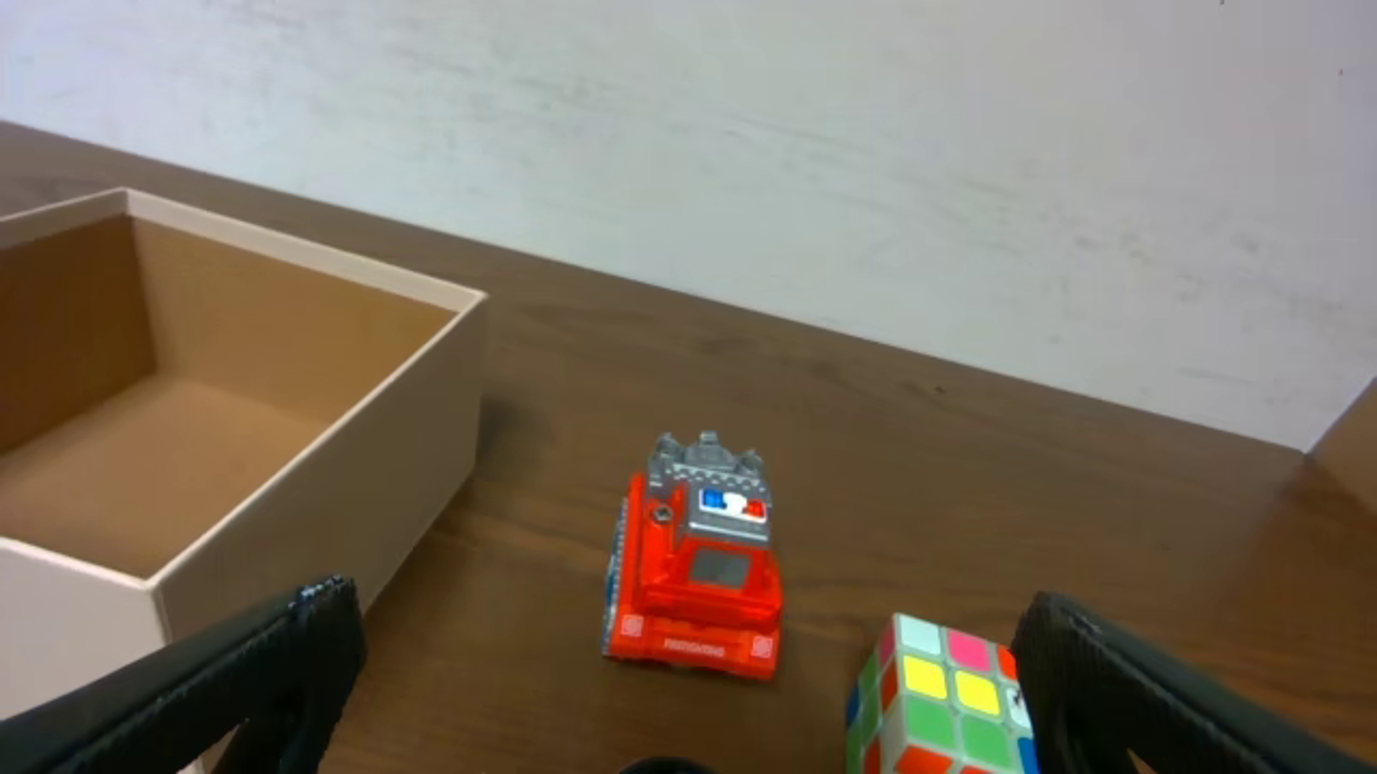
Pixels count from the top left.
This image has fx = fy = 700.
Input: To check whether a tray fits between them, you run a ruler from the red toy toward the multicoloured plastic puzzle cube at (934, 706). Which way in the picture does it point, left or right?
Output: right
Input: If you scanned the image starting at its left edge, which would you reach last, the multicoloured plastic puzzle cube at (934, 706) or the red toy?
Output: the multicoloured plastic puzzle cube
